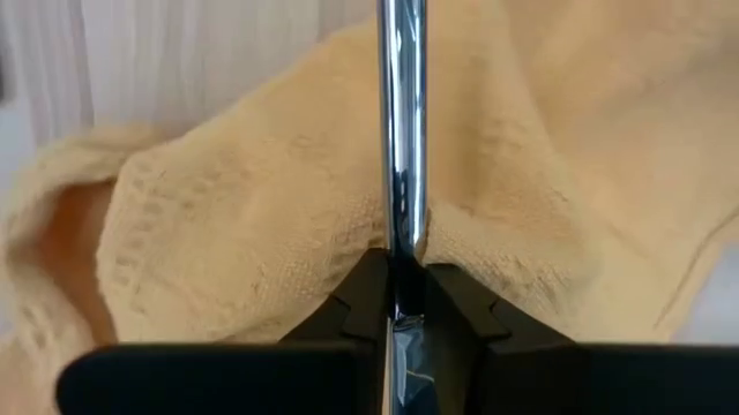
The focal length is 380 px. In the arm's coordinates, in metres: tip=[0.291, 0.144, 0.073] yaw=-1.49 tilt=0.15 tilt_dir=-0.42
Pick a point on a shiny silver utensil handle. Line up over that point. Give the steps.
Shiny silver utensil handle: pixel (401, 137)
Spot straight below the gripper: (404, 269)
Offset right in the picture ≈ -0.004 m
Offset up in the picture ≈ 0.037 m
Picture right, in the arm's axes = (cos(yaw), sin(yaw)) = (cos(-1.49), sin(-1.49)) = (0.081, -0.997)
Picture up, in the arm's axes = (-sin(yaw), cos(yaw)) = (0.997, 0.081)
Move = offset right · picture right + offset up · picture up = -0.004 · (0.081, -0.997) + 0.037 · (0.997, 0.081) = (0.037, 0.007) m
Target = tip + move = (0.291, 0.144) + (0.037, 0.007) = (0.328, 0.151) m
Distance to move = √(0.037² + 0.007²) = 0.038 m
Lined up before the move (within 0.02 m)? 0.038 ≥ 0.02, so no
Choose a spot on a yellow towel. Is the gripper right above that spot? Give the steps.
Yellow towel: pixel (232, 219)
Spot straight below the gripper: (404, 269)
Offset right in the picture ≈ -0.055 m
Offset up in the picture ≈ 0.010 m
Picture right, in the arm's axes = (cos(yaw), sin(yaw)) = (cos(-1.49), sin(-1.49)) = (0.081, -0.997)
Picture up, in the arm's axes = (-sin(yaw), cos(yaw)) = (0.997, 0.081)
Move = offset right · picture right + offset up · picture up = -0.055 · (0.081, -0.997) + 0.010 · (0.997, 0.081) = (0.006, 0.056) m
Target = tip + move = (0.291, 0.144) + (0.006, 0.056) = (0.297, 0.200) m
Distance to move = √(0.006² + 0.056²) = 0.056 m
Lined up (within 0.02 m)? 0.056 ≥ 0.02, so no
